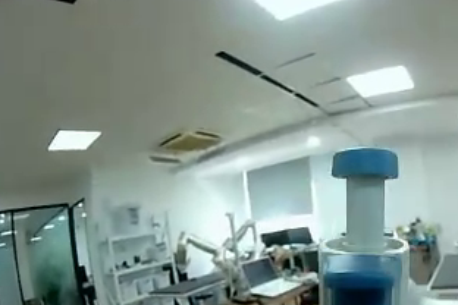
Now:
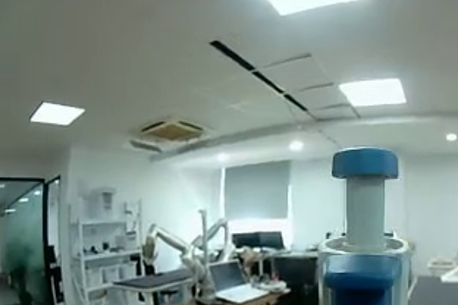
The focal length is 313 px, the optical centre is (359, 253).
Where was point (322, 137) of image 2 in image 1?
[337, 130]
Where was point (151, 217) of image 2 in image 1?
[180, 226]
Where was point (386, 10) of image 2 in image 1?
[378, 5]
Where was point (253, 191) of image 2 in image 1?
[276, 190]
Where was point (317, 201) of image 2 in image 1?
[341, 193]
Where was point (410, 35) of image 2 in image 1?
[406, 23]
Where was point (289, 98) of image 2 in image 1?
[300, 97]
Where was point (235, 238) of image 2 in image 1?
[264, 237]
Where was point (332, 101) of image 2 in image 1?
[342, 95]
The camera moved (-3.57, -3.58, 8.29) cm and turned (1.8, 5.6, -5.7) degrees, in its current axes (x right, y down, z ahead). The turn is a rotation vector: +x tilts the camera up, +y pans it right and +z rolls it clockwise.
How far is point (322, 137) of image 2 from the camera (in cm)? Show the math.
Same point in image 1: (337, 130)
Lens distortion: too large to triangulate
Estimated depth ~ 414.7 cm
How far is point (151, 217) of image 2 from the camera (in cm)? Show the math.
Same point in image 1: (180, 226)
Lens distortion: too large to triangulate
Estimated depth ~ 440.2 cm
